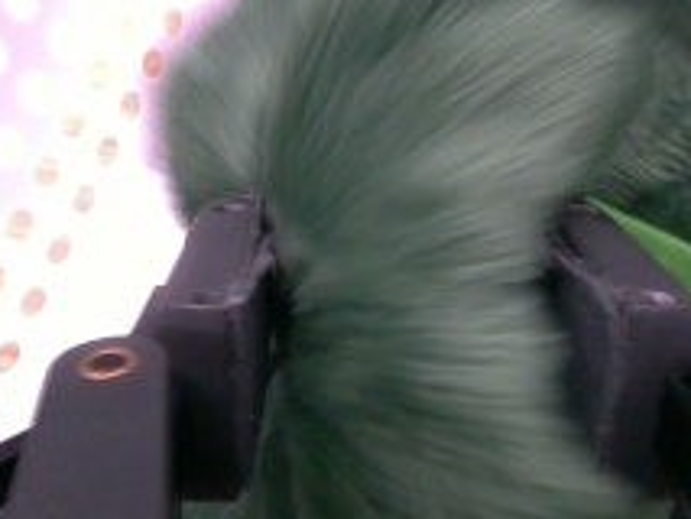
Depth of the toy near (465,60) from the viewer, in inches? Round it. 3 in
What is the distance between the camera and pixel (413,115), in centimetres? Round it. 9 cm
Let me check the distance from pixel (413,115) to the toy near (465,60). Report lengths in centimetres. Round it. 1 cm
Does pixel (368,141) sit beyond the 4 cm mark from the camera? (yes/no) Yes
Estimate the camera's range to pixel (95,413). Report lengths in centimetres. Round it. 6 cm
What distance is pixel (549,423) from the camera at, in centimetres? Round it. 8 cm
